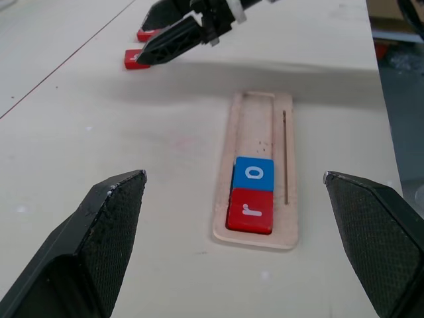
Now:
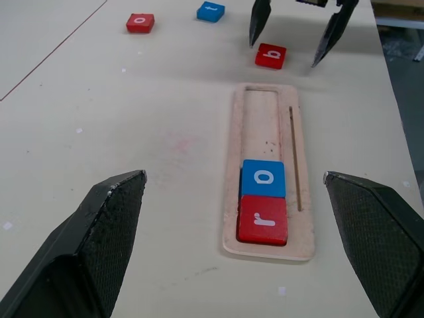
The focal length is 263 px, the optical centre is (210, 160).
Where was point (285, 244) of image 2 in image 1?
[270, 233]
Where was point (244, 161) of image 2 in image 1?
[237, 158]
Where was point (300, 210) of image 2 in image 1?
[286, 203]
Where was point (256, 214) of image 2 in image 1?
[244, 205]
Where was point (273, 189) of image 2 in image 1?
[263, 184]
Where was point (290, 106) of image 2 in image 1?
[284, 110]
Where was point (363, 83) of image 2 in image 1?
[356, 91]
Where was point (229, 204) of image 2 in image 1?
[221, 196]
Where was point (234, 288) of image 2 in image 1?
[221, 271]
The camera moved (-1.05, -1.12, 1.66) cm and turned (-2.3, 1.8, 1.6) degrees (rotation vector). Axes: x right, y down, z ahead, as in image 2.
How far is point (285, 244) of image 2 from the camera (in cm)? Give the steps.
In image 1: (270, 233)
Lens distortion: small
Corrected for the turn = (270, 233) rotated by (2.3, -1.8, -1.6) degrees = (263, 220)
Parallax in y = 220 - 244 = -24 px
Pixels from centre = 220 - 160 = 60 px
Depth = (focal length × move down - pixels from centre × move ahead) / parallax = (263 × (-1.12) - 60 × 1.66) / (-24) = (-294.56 - 99.6) / (-24) = -394.16 / (-24) = 16.4 cm
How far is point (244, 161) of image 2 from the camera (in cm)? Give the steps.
In image 1: (237, 158)
Lens distortion: small
Corrected for the turn = (237, 158) rotated by (2.3, -1.8, -1.6) degrees = (228, 147)
Parallax in x = 228 - 244 = -16 px
Pixels from centre = 228 - 210 = 18 px
Depth = (focal length × move right - pixels from centre × move ahead) / parallax = (263 × (-1.05) - 18 × 1.66) / (-16) = (-276.15 - 29.88) / (-16) = -306.03 / (-16) = 19.1 cm
